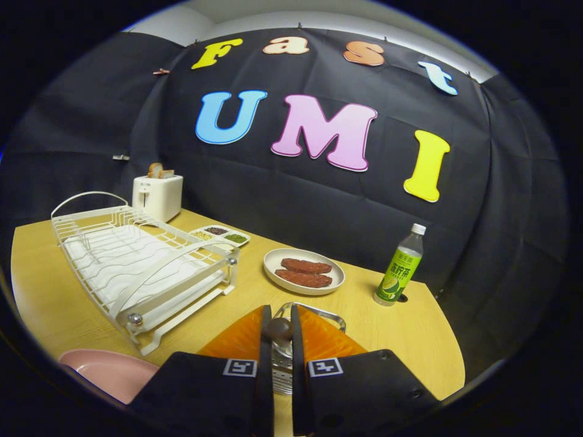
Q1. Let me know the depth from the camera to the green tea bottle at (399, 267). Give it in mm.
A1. 351mm.

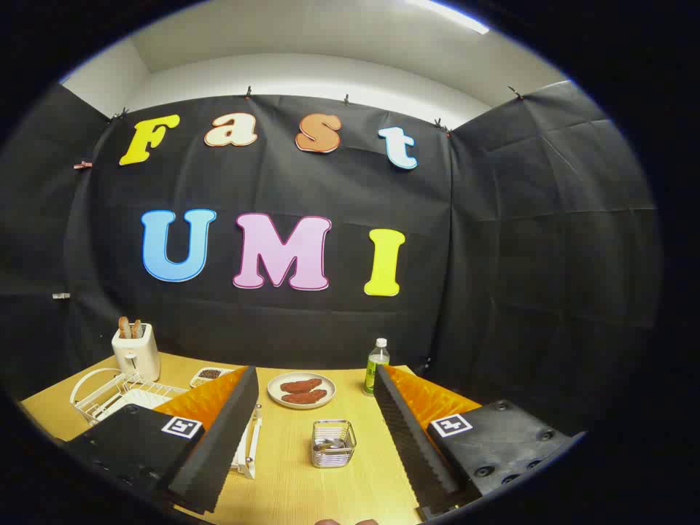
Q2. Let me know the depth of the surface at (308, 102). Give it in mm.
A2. 882mm.

